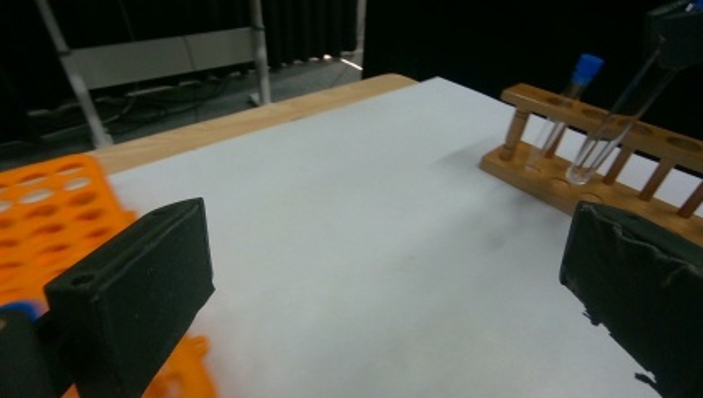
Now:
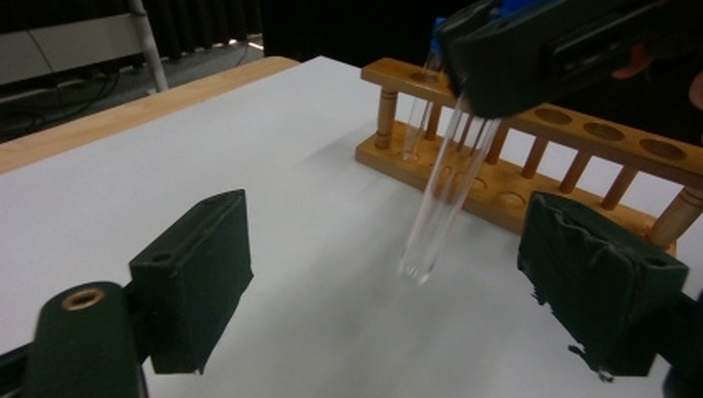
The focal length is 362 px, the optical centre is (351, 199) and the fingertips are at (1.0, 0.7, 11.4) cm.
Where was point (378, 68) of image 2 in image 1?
[518, 92]
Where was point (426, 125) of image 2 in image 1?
[551, 143]
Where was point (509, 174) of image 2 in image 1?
[626, 195]
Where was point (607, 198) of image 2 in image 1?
out of view
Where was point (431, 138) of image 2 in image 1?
[551, 156]
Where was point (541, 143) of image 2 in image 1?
[664, 168]
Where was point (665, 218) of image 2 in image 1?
out of view
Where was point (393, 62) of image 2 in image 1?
[531, 88]
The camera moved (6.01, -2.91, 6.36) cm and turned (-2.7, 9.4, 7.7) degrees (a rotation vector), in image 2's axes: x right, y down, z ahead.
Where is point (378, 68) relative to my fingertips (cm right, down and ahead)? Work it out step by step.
Same point in image 1: (518, 92)
Lens distortion: small
Corrected for the turn = (518, 92) rotated by (2.7, -9.4, -7.7) degrees = (437, 63)
Disparity in x = 437 - 378 = 59 px
Pixels from centre = 437 - 351 = 86 px
Depth = (focal length * move right - pixels from centre * move ahead) / disparity = (362 * 6.01 - 86 * 6.36) / 59 = (2175.62 - 546.96) / 59 = 1628.66 / 59 = 27.6 cm
Right of the camera = (x - centre x) * depth / focal length = (378 - 351) * 27.6 / 362 = 2.1 cm
Down from the camera = (y - centre y) * depth / focal length = (68 - 199) * 27.6 / 362 = -10.0 cm
Offset = (right, down, depth) - fingertips = (2.1, -10.0, 27.6) - (1.0, 0.7, 11.4) = (1.1, -10.7, 16.2) cm
Between the fingers? no
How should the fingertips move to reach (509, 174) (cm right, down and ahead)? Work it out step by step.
Same point in image 1: (626, 195)
Lens distortion: small, but the shift is too small to rely on once the turn is undone
Depth by eye: about 30.0 cm
Right of the camera = (x - centre x) * depth / focal length = (509 - 351) * 30.0 / 362 = 13.1 cm
Down from the camera = (y - centre y) * depth / focal length = (174 - 199) * 30.0 / 362 = -2.1 cm
Offset = (right, down, depth) - fingertips = (13.1, -2.1, 30.0) - (1.0, 0.7, 11.4) = (12.1, -2.8, 18.6) cm
Between the fingers? no
